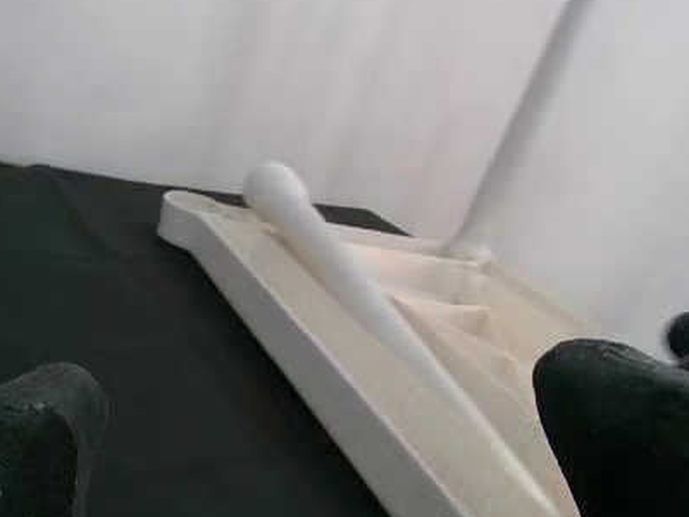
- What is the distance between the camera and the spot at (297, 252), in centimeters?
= 52.9
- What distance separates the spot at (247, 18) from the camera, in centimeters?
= 69.6
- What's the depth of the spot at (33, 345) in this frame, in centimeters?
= 37.3
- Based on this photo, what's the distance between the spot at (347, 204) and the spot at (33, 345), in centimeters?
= 53.1
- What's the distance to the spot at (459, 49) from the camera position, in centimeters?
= 84.2
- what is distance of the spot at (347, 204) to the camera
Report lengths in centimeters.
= 86.2
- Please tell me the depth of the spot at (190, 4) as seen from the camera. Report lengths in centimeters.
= 64.9
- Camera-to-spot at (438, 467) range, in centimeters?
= 33.3
